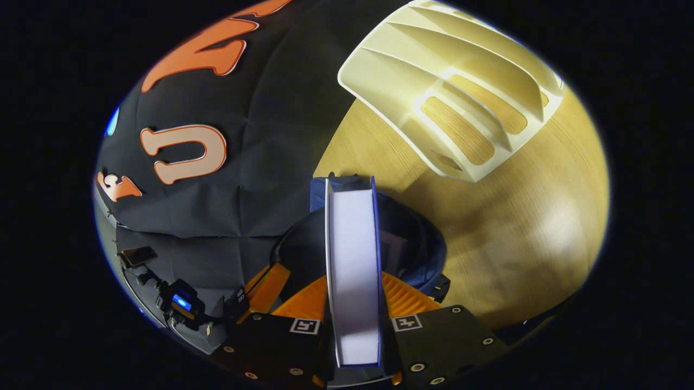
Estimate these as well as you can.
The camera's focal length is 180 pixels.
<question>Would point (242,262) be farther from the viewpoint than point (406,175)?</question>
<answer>yes</answer>
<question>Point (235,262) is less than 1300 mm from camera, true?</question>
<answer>yes</answer>
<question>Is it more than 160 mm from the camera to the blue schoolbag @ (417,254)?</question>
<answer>yes</answer>
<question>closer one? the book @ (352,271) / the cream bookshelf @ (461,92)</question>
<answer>book</answer>
